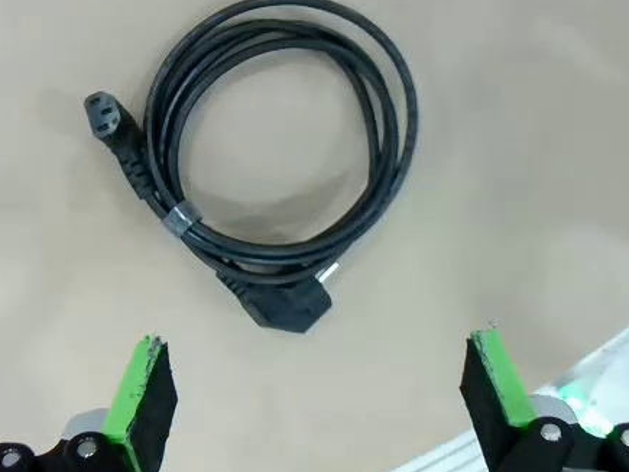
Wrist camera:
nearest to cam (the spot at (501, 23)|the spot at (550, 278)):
the spot at (501, 23)
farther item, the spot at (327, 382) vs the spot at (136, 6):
the spot at (327, 382)
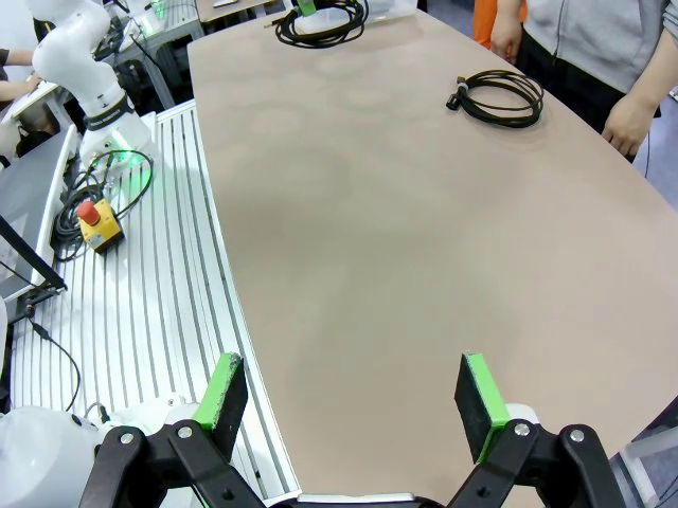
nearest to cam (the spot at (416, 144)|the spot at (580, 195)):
the spot at (580, 195)
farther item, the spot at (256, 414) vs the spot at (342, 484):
the spot at (256, 414)
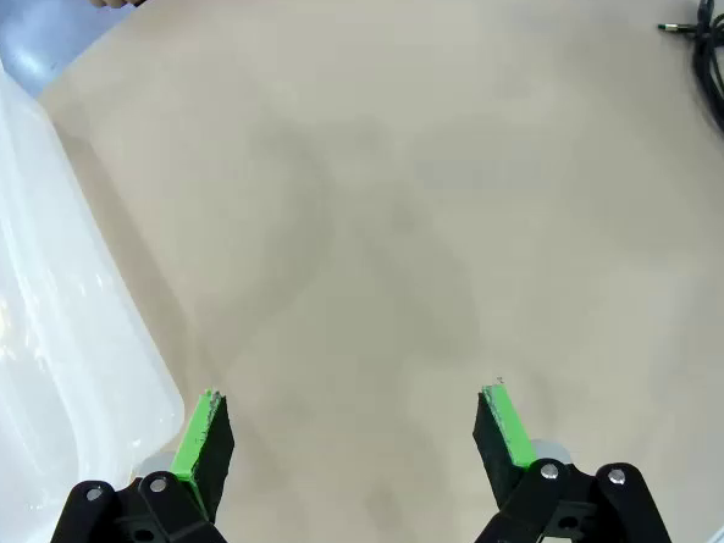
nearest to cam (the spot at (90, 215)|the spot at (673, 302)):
the spot at (673, 302)
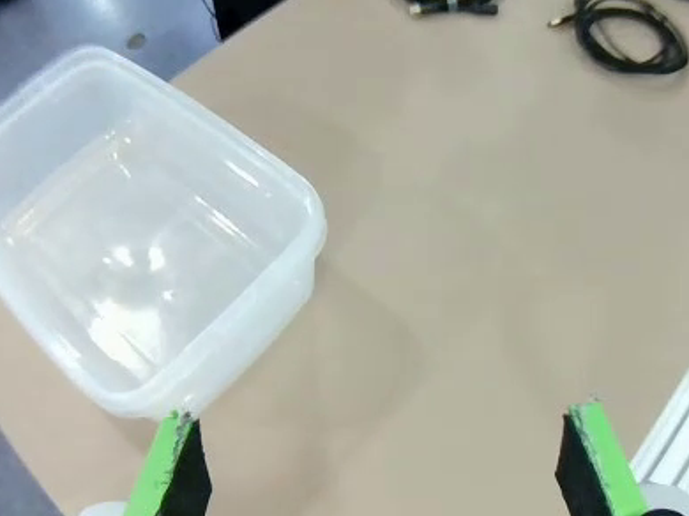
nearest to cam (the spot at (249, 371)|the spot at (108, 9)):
the spot at (249, 371)
